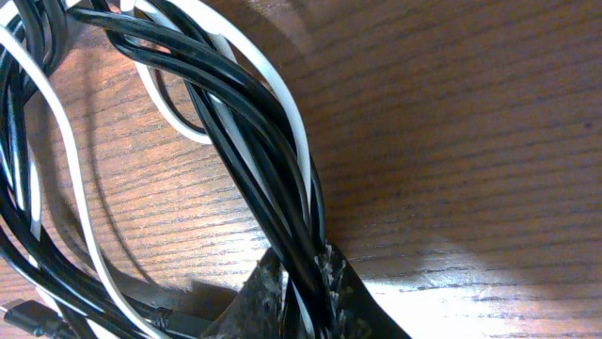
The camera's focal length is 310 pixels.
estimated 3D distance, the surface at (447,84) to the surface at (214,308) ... 4.3 in
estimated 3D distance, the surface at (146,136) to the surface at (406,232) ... 3.6 in
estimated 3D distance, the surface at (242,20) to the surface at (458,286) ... 3.9 in
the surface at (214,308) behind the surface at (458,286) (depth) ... 1.1 in
